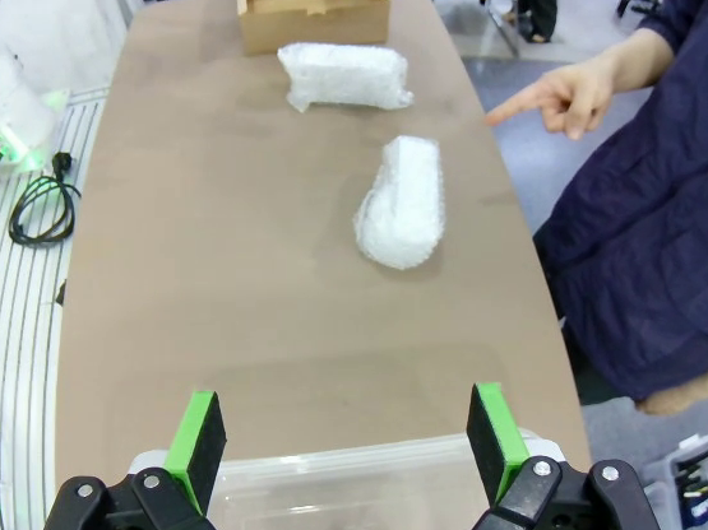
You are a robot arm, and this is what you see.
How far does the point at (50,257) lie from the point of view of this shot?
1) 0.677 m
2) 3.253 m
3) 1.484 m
1
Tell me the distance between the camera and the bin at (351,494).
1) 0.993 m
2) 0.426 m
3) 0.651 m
2
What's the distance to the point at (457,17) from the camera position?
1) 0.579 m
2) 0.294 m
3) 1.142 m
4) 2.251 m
4
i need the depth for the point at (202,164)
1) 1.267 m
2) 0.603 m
2
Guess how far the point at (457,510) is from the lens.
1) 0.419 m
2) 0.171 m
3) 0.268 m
1
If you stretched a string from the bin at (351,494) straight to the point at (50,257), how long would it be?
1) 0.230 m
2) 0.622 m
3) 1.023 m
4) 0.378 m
2
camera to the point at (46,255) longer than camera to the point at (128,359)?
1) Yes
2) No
1
